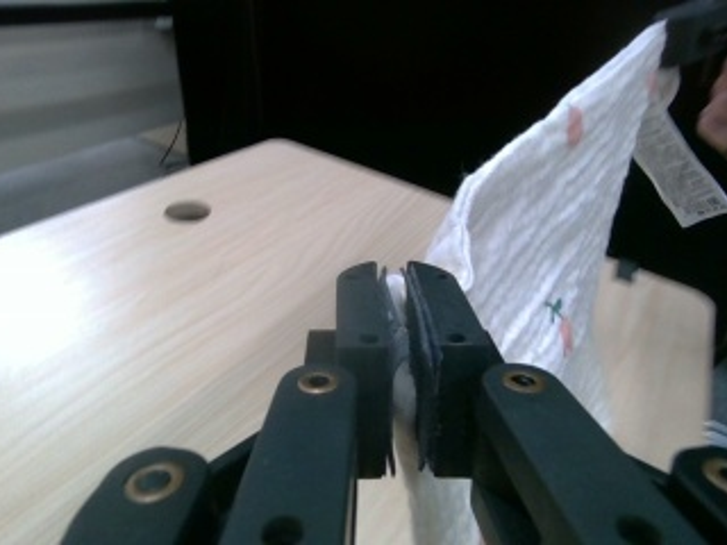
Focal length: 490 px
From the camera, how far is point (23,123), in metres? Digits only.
1.35
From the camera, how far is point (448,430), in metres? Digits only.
0.08
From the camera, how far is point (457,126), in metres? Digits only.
1.12
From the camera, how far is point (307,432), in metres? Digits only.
0.06
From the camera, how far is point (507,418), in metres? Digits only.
0.07
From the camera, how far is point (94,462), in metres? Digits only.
0.29
